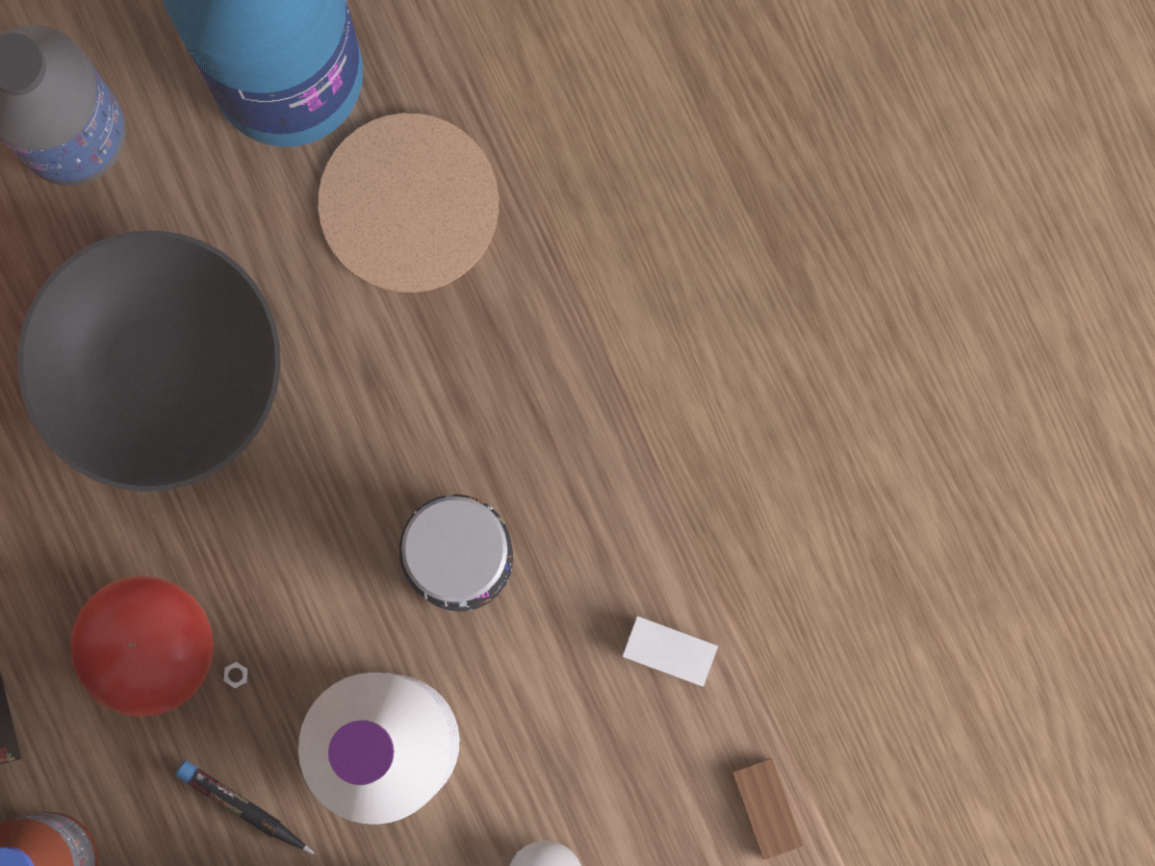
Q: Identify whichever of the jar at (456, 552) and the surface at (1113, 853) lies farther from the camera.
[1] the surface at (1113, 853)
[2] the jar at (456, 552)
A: [1] the surface at (1113, 853)
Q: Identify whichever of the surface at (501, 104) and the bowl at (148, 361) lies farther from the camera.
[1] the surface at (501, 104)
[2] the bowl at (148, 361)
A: [1] the surface at (501, 104)
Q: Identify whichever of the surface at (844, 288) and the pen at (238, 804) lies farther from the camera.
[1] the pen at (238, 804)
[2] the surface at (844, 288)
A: [2] the surface at (844, 288)
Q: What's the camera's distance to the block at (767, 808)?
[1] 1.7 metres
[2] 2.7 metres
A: [1] 1.7 metres
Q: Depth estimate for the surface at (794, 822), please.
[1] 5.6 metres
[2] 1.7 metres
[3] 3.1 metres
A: [2] 1.7 metres
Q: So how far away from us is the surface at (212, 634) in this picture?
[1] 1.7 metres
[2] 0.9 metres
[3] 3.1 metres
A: [1] 1.7 metres
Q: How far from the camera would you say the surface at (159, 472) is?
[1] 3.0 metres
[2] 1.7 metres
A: [2] 1.7 metres
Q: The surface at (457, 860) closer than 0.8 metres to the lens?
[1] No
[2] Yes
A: [1] No
